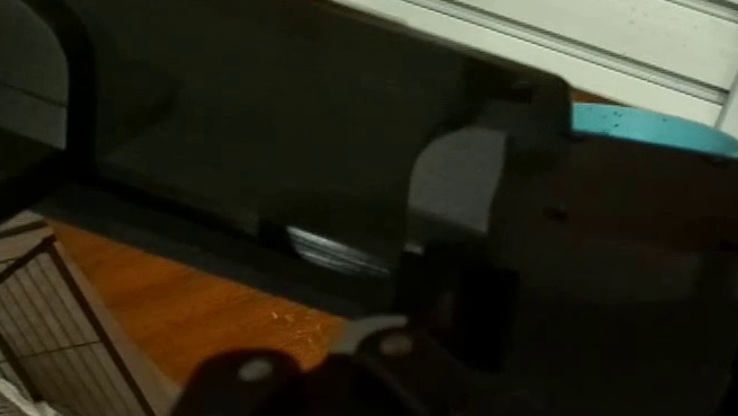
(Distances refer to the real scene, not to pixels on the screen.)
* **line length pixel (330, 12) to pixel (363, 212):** 47mm
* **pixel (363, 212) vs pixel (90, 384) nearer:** pixel (363, 212)
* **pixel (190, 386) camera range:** 112mm
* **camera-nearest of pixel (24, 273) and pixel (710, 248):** pixel (710, 248)
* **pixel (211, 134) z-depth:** 204mm
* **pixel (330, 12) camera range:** 181mm
